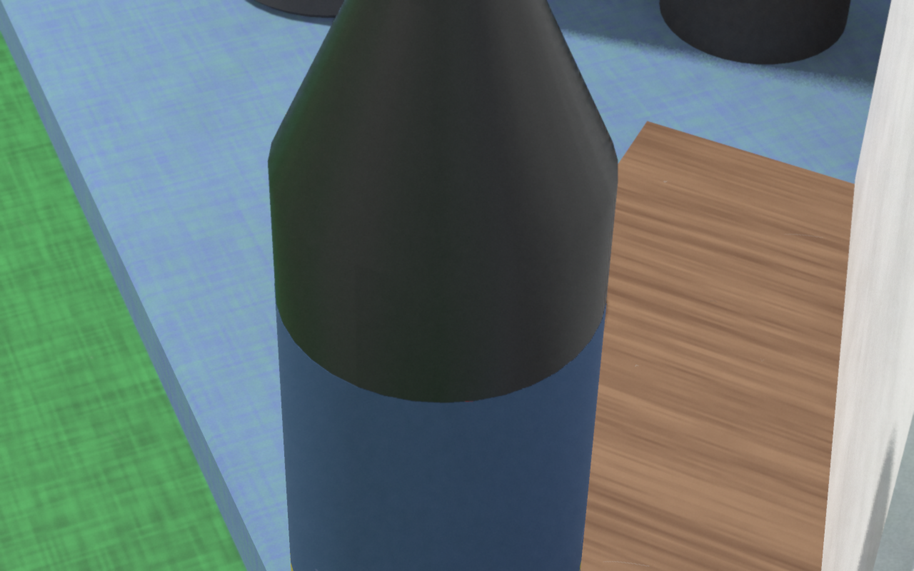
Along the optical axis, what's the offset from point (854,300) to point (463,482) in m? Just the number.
-0.180

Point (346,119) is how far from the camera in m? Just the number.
0.396

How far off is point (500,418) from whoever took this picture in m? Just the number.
0.430

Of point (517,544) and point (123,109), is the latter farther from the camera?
Yes.

